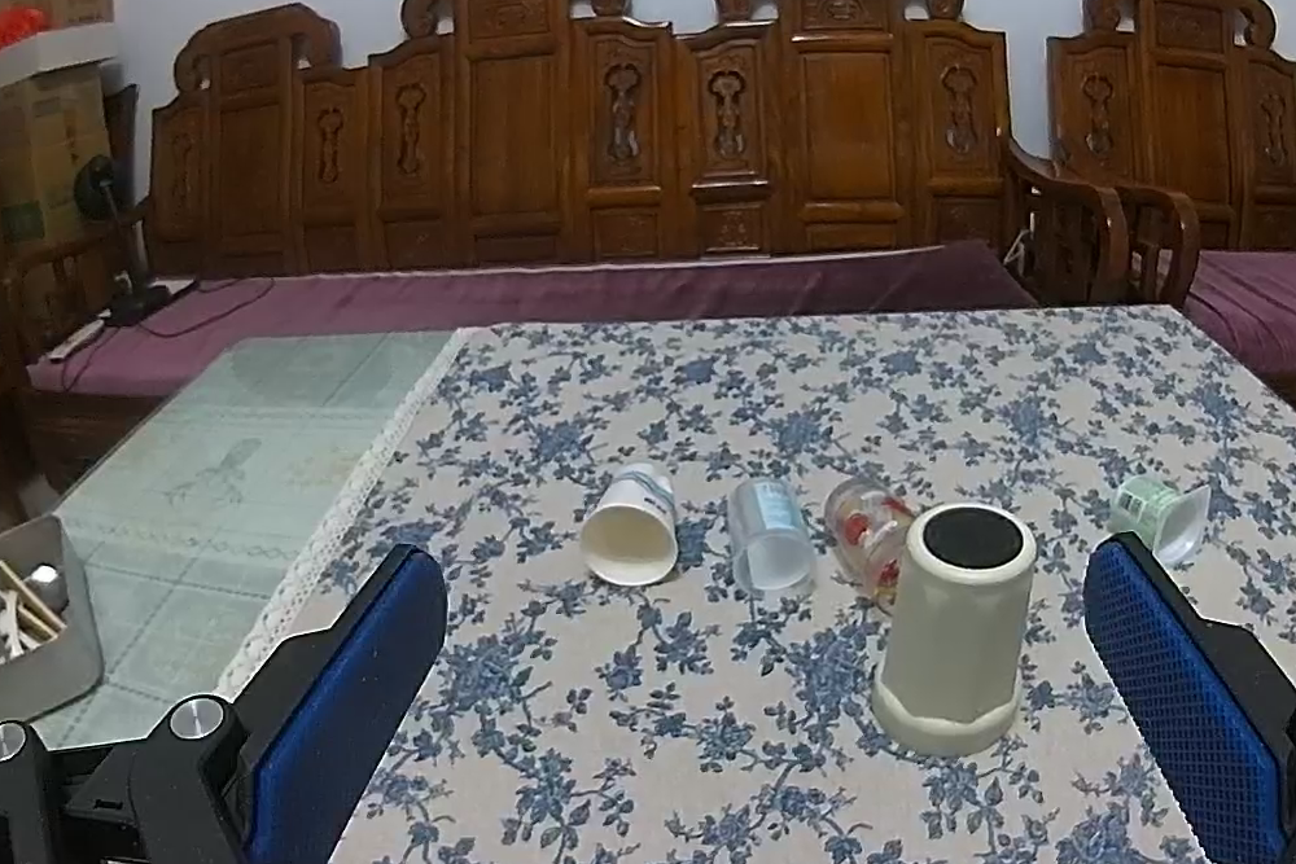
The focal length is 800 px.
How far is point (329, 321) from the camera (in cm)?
135.9
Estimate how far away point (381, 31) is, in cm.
160.8
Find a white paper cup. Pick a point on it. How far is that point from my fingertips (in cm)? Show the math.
Where the fingertips would meet: pixel (765, 530), depth ≈ 13.1 cm
White paper cup: pixel (627, 538), depth ≈ 55.2 cm
Ahead = object depth − fingertip depth = 55.2 − 13.1 = 42.1 cm
Right of the fingertips ≈ -10.0 cm
Down from the fingertips ≈ 12.0 cm
Distance = √(ahead² + right² + down²) = √(42.1² + (-10.0)² + 12.0²) = 44.9 cm
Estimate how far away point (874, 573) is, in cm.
51.5
